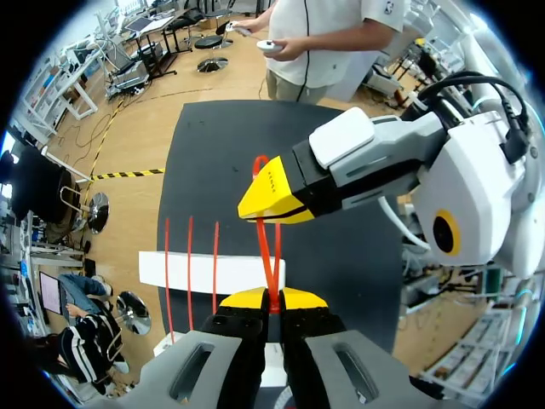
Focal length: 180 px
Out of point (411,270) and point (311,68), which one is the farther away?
point (411,270)
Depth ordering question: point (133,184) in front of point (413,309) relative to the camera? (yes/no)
No
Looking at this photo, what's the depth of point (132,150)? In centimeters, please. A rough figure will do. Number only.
118
